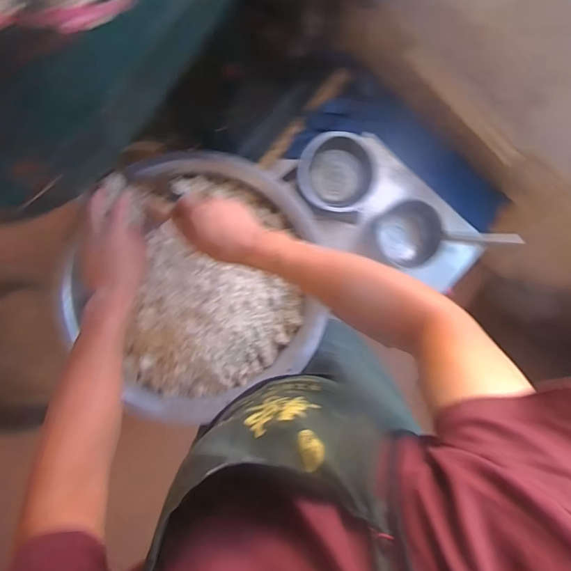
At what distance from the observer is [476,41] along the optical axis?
0.843m

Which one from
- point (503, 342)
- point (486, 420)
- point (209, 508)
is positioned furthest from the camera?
point (503, 342)

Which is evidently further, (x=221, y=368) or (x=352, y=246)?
(x=352, y=246)

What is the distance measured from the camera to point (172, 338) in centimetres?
67.6

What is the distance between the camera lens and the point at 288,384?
1.778 feet

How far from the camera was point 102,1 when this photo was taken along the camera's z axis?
0.335 meters

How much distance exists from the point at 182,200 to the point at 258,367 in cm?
34.4

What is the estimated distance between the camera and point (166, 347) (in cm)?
67.0

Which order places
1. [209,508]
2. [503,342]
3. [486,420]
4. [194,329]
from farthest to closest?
[503,342] → [194,329] → [209,508] → [486,420]

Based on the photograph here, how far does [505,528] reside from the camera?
0.213m

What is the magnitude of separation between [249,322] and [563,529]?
21.55 inches

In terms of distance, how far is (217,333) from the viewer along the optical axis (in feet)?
2.218

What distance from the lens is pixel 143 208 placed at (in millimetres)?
603

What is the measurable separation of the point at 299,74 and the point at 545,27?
484mm

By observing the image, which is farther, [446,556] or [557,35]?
[557,35]

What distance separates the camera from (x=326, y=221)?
3.244 ft

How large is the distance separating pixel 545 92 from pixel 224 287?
79.6 cm

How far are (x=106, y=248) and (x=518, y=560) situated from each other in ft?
1.672

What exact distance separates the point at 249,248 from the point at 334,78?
0.660m

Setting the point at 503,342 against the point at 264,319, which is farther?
the point at 503,342

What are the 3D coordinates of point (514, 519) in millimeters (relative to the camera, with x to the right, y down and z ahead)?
(122, 124, 214)

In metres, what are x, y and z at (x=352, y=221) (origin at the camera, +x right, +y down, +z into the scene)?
(0.165, -0.160, 1.001)

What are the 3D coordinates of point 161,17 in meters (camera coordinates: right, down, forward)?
(-0.107, -0.233, 0.349)
